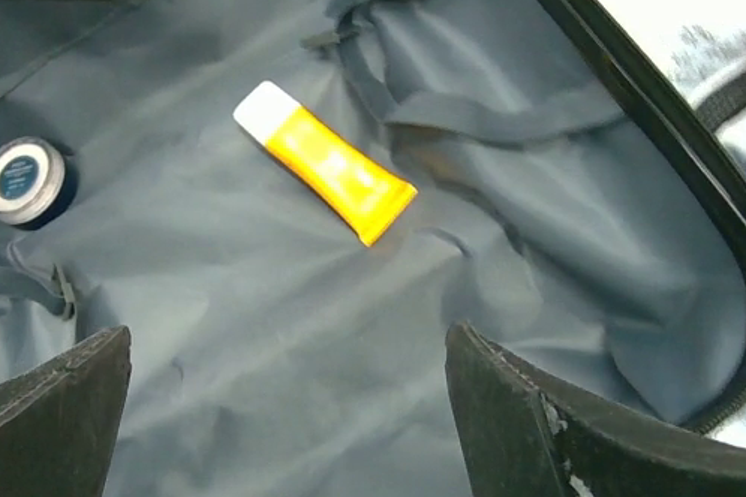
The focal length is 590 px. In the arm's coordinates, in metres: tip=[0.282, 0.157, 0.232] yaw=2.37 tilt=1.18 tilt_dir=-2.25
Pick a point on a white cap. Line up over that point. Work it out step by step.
White cap: pixel (267, 108)
Where the gripper would land: (366, 400)
Gap right in the picture ~ -0.053 m
Gap up in the picture ~ 0.179 m
Picture right, in the arm's axes = (cos(yaw), sin(yaw)) = (cos(2.37), sin(2.37)) = (-0.717, 0.697)
Picture up, in the arm's axes = (-sin(yaw), cos(yaw)) = (-0.697, -0.717)
Move = gap right * picture right + gap up * picture up = -0.053 * (-0.717, 0.697) + 0.179 * (-0.697, -0.717) = (-0.087, -0.165) m
Target = tip + move = (0.282, 0.157) + (-0.087, -0.165) = (0.195, -0.008) m
Length of the move = sqrt((-0.087)**2 + (-0.165)**2) = 0.187 m
Lined up before the move (within 0.02 m)? 0.187 >= 0.02, so no
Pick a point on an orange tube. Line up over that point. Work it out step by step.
Orange tube: pixel (367, 195)
Where the gripper would land: (366, 400)
Gap right in the picture ~ 0.007 m
Gap up in the picture ~ 0.117 m
Picture right, in the arm's axes = (cos(yaw), sin(yaw)) = (cos(2.37), sin(2.37)) = (-0.717, 0.697)
Picture up, in the arm's axes = (-sin(yaw), cos(yaw)) = (-0.697, -0.717)
Move = gap right * picture right + gap up * picture up = 0.007 * (-0.717, 0.697) + 0.117 * (-0.697, -0.717) = (-0.087, -0.079) m
Target = tip + move = (0.282, 0.157) + (-0.087, -0.079) = (0.195, 0.078) m
Length of the move = sqrt((-0.087)**2 + (-0.079)**2) = 0.118 m
Lined up before the move (within 0.02 m)? 0.118 >= 0.02, so no
